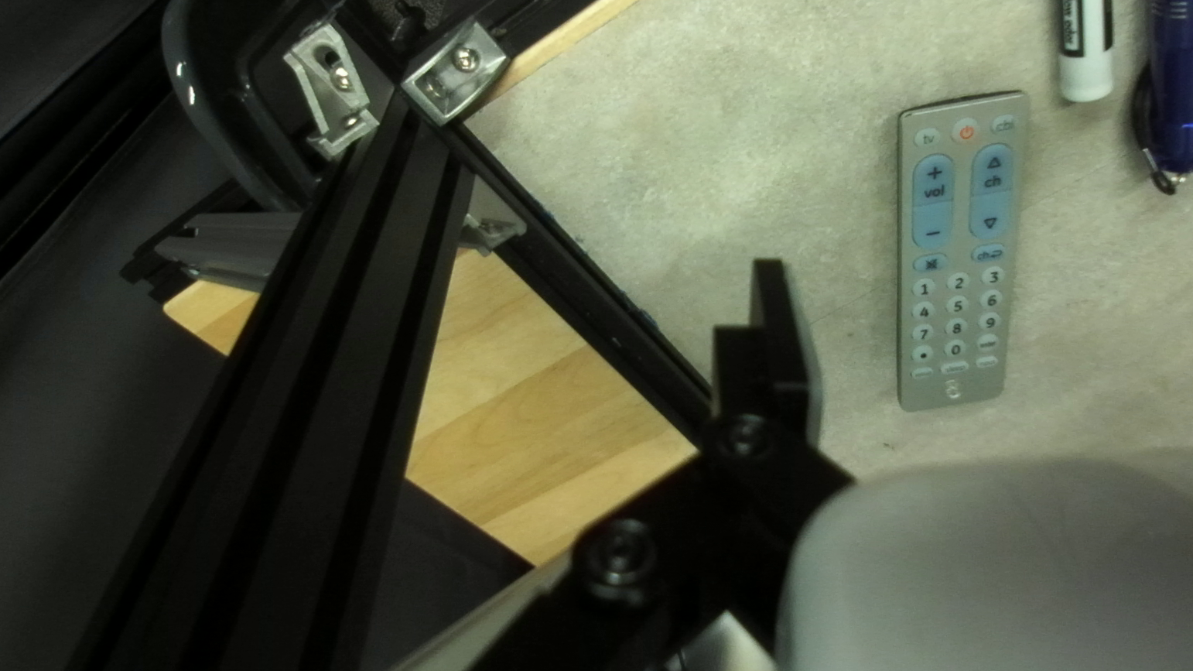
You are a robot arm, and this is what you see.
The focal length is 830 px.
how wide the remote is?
Approximately 4.8 cm.
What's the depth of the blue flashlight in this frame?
Approximately 29.4 cm.
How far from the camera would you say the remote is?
Approximately 33.5 cm.
